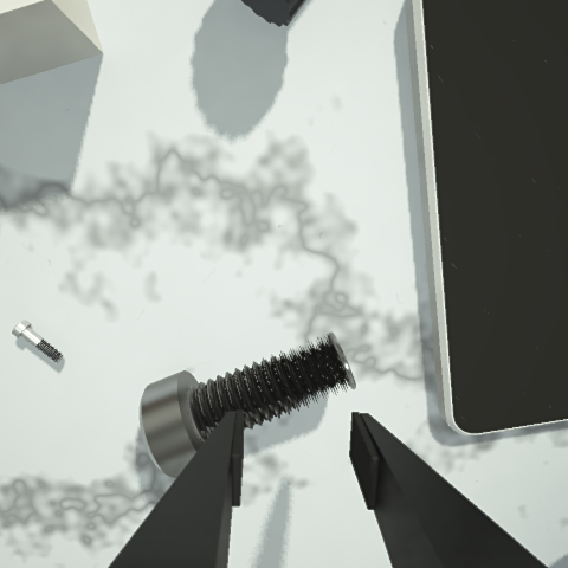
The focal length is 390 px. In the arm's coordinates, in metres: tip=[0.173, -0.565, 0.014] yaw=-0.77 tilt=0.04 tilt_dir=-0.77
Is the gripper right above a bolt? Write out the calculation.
Bolt: at (252, 391)
Spot straight below the gripper: (289, 400)
Error right in the picture ≈ -0.011 m
Error up in the picture ≈ 0.004 m
Picture right, in the arm's axes = (cos(yaw), sin(yaw)) = (cos(-0.77), sin(-0.77)) = (0.718, -0.696)
Picture up, in the arm's axes = (-sin(yaw), cos(yaw)) = (0.696, 0.718)
Move = error right * picture right + error up * picture up = -0.011 * (0.718, -0.696) + 0.004 * (0.696, 0.718) = (-0.005, 0.011) m
New position = tip + move = (0.173, -0.565) + (-0.005, 0.011) = (0.168, -0.554) m
Distance to move = sqrt((-0.005)^2 + 0.011^2) = 0.012 m
Lined up (within 0.02 m)? 0.012 < 0.02, so yes
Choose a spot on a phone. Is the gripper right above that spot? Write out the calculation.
Phone: at (523, 206)
Spot straight below the gripper: (289, 400)
Error right in the picture ≈ 0.074 m
Error up in the picture ≈ 0.059 m
Picture right, in the arm's axes = (cos(yaw), sin(yaw)) = (cos(-0.77), sin(-0.77)) = (0.718, -0.696)
Picture up, in the arm's axes = (-sin(yaw), cos(yaw)) = (0.696, 0.718)
Move = error right * picture right + error up * picture up = 0.074 * (0.718, -0.696) + 0.059 * (0.696, 0.718) = (0.094, -0.009) m
New position = tip + move = (0.173, -0.565) + (0.094, -0.009) = (0.267, -0.574) m
Distance to move = sqrt(0.094^2 + (-0.009)^2) = 0.094 m
Lined up (within 0.02 m)? 0.094 >= 0.02, so no
